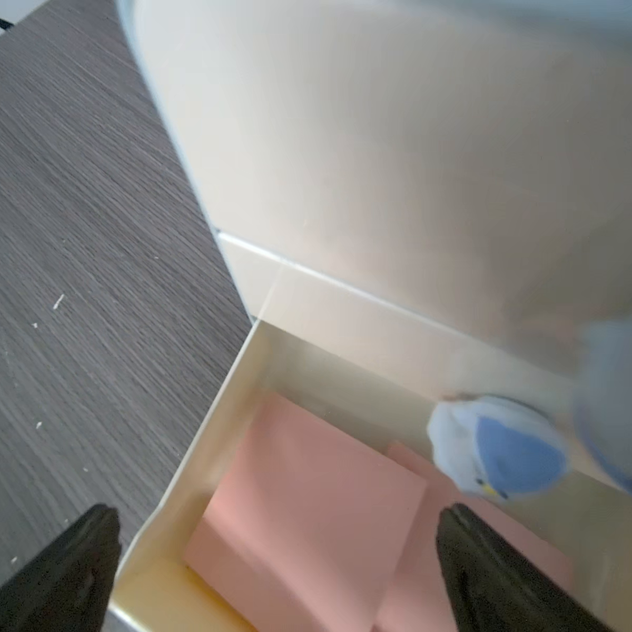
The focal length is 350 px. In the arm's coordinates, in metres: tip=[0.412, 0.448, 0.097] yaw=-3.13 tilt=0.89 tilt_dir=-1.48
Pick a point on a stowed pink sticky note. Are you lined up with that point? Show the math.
Stowed pink sticky note: pixel (301, 534)
Going straight down, the gripper lands at: (300, 510)
Gap right in the picture ≈ 0.001 m
Gap up in the picture ≈ -0.008 m
Picture right, in the arm's axes = (cos(yaw), sin(yaw)) = (cos(-3.13), sin(-3.13)) = (-1.000, -0.012)
Picture up, in the arm's axes = (-sin(yaw), cos(yaw)) = (0.012, -1.000)
Move = gap right × picture right + gap up × picture up = 0.001 × (-1.000, -0.012) + (-0.008) × (0.012, -1.000) = (-0.001, 0.008) m
New position = tip + move = (0.412, 0.448) + (-0.001, 0.008) = (0.411, 0.456) m
Distance to move = √((-0.001)² + 0.008²) = 0.008 m
Lined up (within 0.02 m)? 0.008 < 0.02, so yes
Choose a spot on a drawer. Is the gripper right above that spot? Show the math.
Drawer: pixel (628, 538)
Going straight down, the gripper lands at: (300, 510)
Gap right in the picture ≈ 0.133 m
Gap up in the picture ≈ -0.009 m
Picture right, in the arm's axes = (cos(yaw), sin(yaw)) = (cos(-3.13), sin(-3.13)) = (-1.000, -0.012)
Picture up, in the arm's axes = (-sin(yaw), cos(yaw)) = (0.012, -1.000)
Move = gap right × picture right + gap up × picture up = 0.133 × (-1.000, -0.012) + (-0.009) × (0.012, -1.000) = (-0.133, 0.007) m
New position = tip + move = (0.412, 0.448) + (-0.133, 0.007) = (0.279, 0.455) m
Distance to move = √((-0.133)² + 0.007²) = 0.133 m
Lined up (within 0.02 m)? 0.133 ≥ 0.02, so no
